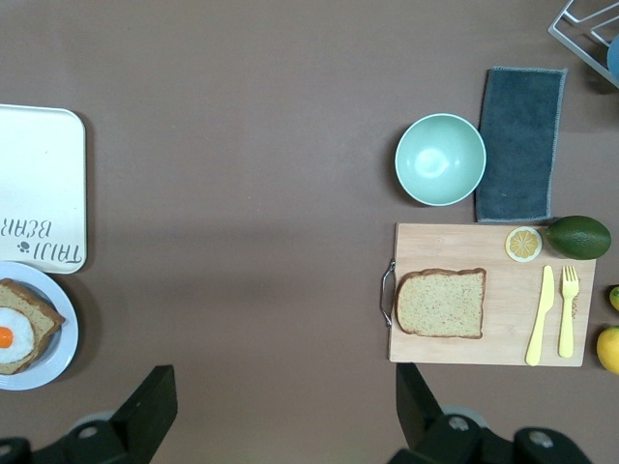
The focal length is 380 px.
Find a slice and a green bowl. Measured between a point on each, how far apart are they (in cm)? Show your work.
Slice: at (439, 302), depth ≈ 61.9 cm
Green bowl: at (441, 149), depth ≈ 58.5 cm
Offset across the image ≈ 24.6 cm
Depth offset = 61.9 - 58.5 = 3.4 cm
Total distance = √(offset across the image² + depth offset²) = √(24.6² + 3.4²) = 24.8 cm
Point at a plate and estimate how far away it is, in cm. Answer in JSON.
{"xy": [59, 353], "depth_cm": 61.3}
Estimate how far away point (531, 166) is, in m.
0.596
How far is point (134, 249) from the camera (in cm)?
62.2
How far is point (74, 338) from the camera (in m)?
0.608
